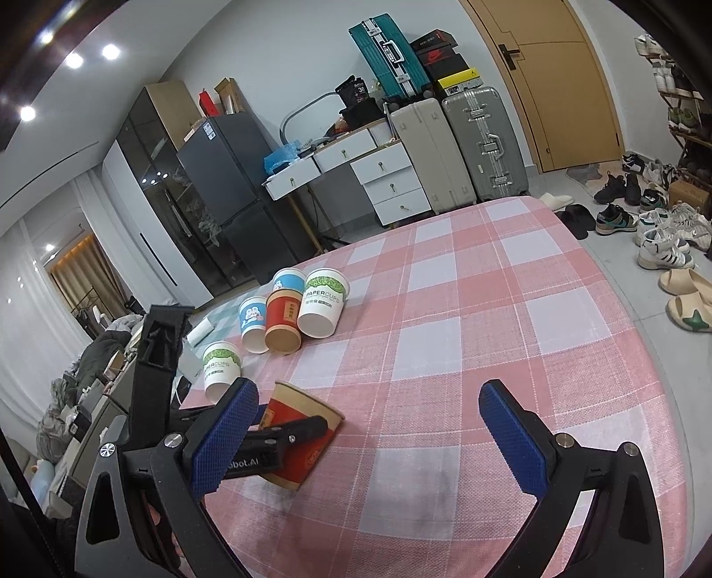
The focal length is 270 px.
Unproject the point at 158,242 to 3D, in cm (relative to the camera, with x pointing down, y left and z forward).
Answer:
(-72.7, 232.2, 229.4)

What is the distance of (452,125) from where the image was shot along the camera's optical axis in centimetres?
124.4

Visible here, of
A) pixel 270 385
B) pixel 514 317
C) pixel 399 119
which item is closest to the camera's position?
pixel 514 317

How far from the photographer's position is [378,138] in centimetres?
142.3

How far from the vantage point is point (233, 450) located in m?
0.082

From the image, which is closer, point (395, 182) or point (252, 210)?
point (395, 182)

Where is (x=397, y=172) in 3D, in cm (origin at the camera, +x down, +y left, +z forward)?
(-82.8, -17.6, 151.7)

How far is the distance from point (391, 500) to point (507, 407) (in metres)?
0.145

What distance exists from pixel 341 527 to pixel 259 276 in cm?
229.8

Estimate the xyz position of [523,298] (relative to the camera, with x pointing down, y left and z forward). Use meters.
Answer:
(-0.010, -0.172, 0.267)

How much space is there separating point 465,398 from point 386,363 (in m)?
0.102

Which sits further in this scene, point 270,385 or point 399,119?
point 399,119

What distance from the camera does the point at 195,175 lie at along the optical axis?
1.681 meters

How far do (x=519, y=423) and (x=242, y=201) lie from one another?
215.2 centimetres

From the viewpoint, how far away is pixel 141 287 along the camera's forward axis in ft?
8.023

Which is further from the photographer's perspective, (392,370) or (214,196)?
(214,196)

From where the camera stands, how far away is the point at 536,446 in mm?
64

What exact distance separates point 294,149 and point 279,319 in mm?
1908

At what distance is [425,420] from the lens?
219 mm

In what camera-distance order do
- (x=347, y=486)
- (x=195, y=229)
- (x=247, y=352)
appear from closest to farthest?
1. (x=347, y=486)
2. (x=247, y=352)
3. (x=195, y=229)

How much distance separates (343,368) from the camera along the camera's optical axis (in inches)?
12.57

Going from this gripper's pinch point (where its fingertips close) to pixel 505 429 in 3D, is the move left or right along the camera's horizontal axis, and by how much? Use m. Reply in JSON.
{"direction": "right", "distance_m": 0.049}

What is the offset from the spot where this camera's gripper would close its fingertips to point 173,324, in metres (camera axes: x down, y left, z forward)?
(-0.026, 0.119, 0.005)

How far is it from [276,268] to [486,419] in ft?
7.305

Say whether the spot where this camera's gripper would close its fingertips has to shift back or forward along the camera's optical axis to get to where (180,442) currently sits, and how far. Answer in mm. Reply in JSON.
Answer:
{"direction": "back", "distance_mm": 67}

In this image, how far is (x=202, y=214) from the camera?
6.771 feet

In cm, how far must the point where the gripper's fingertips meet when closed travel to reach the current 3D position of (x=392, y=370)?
15.8
